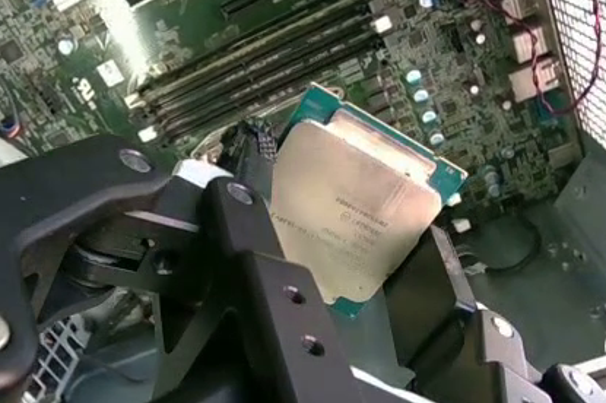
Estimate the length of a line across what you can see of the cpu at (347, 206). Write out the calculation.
Actual span ~ 4.3 cm
Opposite edges: (274, 163), (413, 246)
Apparent span = sqrt((413 - 274)**2 + (246 - 163)**2) = 162 px
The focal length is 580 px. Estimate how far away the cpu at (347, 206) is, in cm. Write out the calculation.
Depth = focal length * actual span / apparent span = 580 * 4.3 / 162 = 15.4 cm
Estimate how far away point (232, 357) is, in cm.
9.0
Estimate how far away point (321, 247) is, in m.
0.15
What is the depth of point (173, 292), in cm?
11.2
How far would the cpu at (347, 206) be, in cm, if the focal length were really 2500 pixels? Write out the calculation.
Depth = focal length * actual span / apparent span = 2500 * 4.3 / 162 = 66.4 cm
